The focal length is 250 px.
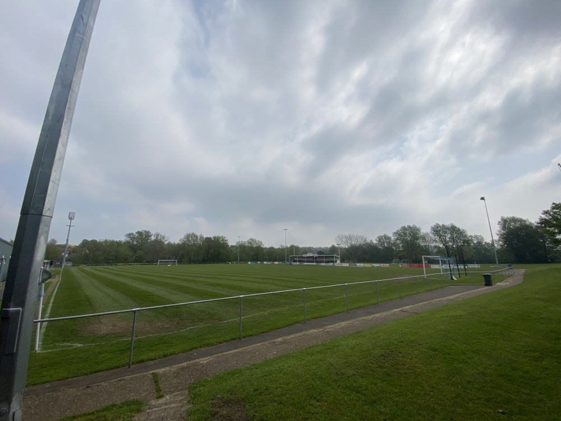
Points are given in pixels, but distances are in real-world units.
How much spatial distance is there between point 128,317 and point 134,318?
6.80 meters

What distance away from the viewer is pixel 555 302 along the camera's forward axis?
29.8ft

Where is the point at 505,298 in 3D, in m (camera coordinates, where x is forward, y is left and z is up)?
(10.10, -9.10, -3.55)

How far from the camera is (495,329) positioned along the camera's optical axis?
612cm

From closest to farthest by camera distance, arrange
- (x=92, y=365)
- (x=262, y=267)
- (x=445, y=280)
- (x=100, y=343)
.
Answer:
1. (x=92, y=365)
2. (x=100, y=343)
3. (x=445, y=280)
4. (x=262, y=267)

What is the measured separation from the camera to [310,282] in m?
23.3

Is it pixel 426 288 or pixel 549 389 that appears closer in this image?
pixel 549 389

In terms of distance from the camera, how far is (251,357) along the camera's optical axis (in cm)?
580

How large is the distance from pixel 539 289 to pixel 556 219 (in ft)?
56.4

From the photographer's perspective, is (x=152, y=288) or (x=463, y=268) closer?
(x=152, y=288)

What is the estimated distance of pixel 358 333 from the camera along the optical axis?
7.15 metres

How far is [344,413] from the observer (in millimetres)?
3365

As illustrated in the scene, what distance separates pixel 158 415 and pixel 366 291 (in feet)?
51.1

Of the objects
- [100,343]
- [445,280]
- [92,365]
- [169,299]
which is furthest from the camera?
[445,280]

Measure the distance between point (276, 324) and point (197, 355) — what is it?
354cm

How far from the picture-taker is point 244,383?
13.8 ft

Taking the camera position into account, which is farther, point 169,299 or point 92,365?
point 169,299

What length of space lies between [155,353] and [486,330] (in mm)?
8312

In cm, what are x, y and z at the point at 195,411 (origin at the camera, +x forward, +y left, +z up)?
(361, 123, -290)

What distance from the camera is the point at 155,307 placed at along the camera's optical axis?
21.2ft

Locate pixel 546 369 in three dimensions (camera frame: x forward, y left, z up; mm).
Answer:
(4508, -4790, -2868)

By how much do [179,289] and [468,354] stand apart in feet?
57.8

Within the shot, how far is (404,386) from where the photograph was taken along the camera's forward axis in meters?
3.94
